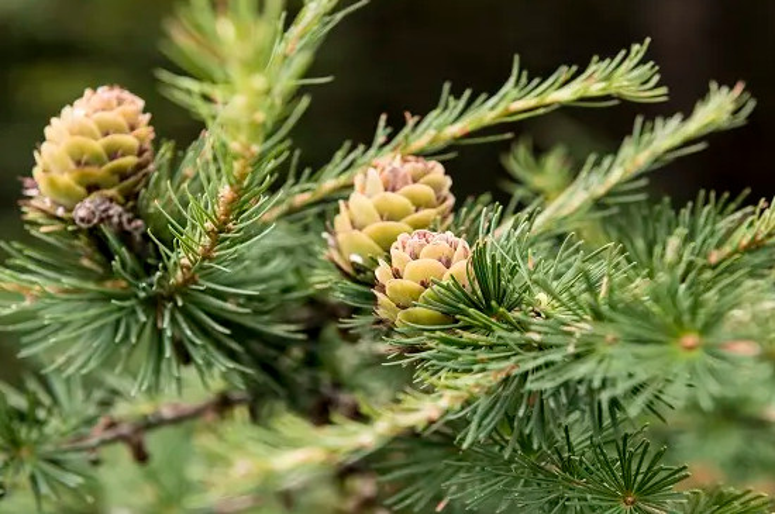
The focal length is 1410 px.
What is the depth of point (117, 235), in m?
0.262
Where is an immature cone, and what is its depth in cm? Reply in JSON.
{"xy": [388, 209], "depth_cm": 25.0}
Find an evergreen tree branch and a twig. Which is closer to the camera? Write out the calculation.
Evergreen tree branch: pixel (488, 114), depth ≈ 26.7 cm
Twig: pixel (154, 421), depth ≈ 30.2 cm
Comparison: 26.7 < 30.2
Closer: evergreen tree branch
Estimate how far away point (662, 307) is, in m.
0.199
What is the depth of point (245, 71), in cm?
18.7
